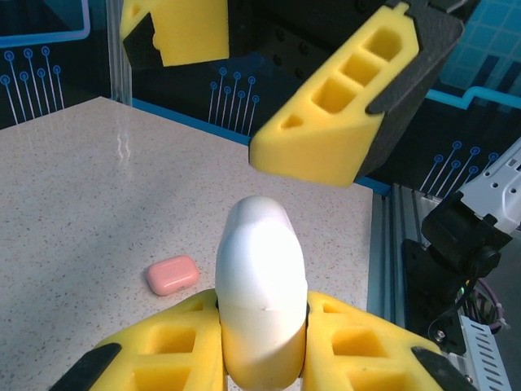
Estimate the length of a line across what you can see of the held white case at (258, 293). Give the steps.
True span ≈ 2.0 cm
Edges: (216, 293), (307, 293)
Span in the image = 307 - 216 = 91 px
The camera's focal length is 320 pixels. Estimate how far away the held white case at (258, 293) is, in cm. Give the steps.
Distance from the camera = focal length * true span / span in the image = 320 * 2.0 / 91 = 7.0 cm
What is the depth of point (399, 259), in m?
0.520
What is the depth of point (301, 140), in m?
0.093
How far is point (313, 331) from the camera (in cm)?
6.8
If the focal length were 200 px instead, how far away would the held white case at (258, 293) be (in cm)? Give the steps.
Distance from the camera = focal length * true span / span in the image = 200 * 2.0 / 91 = 4.4 cm
